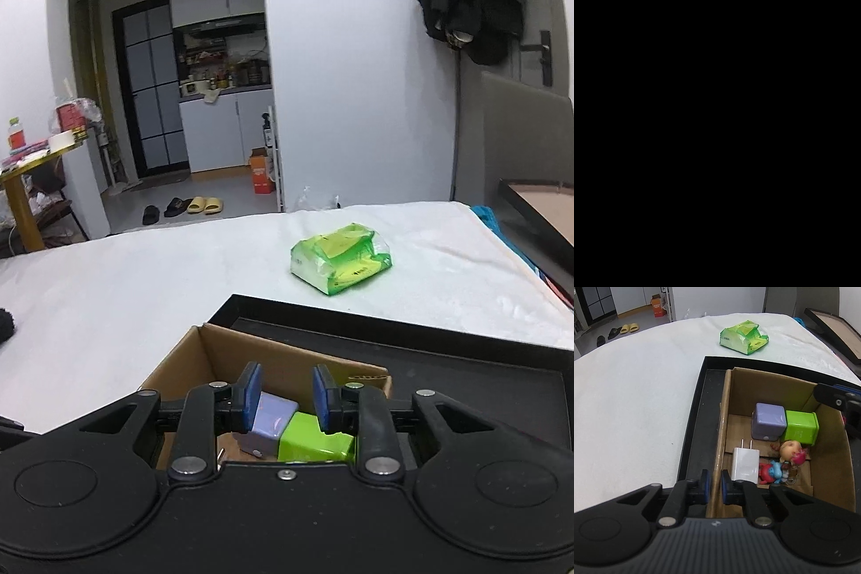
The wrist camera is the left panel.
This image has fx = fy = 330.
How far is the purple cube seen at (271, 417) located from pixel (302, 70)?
Approximately 1412 mm.

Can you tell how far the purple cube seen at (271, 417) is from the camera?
Approximately 216 mm.

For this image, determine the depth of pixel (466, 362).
Approximately 289 mm.

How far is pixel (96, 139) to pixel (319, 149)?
Approximately 2184 mm.

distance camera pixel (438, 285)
Approximately 417 mm.

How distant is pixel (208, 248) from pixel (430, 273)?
Approximately 370 mm.

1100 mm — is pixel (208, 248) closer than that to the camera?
Yes.

